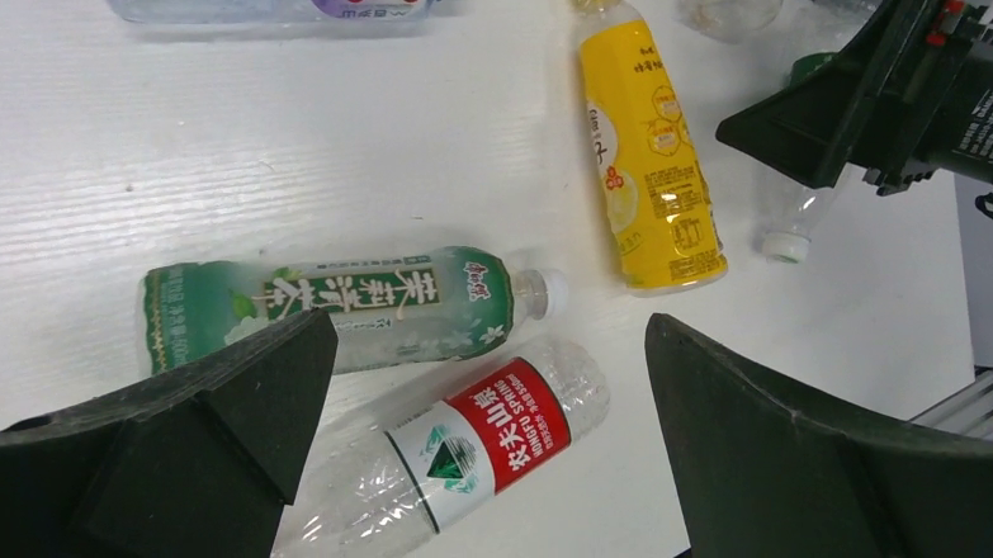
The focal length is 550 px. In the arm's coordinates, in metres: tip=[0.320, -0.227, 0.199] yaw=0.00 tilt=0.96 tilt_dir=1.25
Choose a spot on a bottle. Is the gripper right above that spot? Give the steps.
Bottle: at (656, 189)
Going straight down, the gripper lands at: (383, 292)
Error right in the image ≈ 0.167 m
Error up in the image ≈ 0.061 m
Image right, in the arm's axes = (cos(yaw), sin(yaw)) = (cos(0.00), sin(0.00)) = (1.000, 0.000)
Image up, in the arm's axes = (-sin(yaw), cos(yaw)) = (0.000, 1.000)
Move = error right · image right + error up · image up = 0.167 · (1.000, 0.000) + 0.061 · (0.000, 1.000) = (0.167, 0.061) m
Goal = tip + move = (0.320, -0.227) + (0.167, 0.061) = (0.487, -0.166) m
Length of the move = √(0.167² + 0.061²) = 0.178 m
Lined up (within 0.02 m)? 0.178 ≥ 0.02, so no
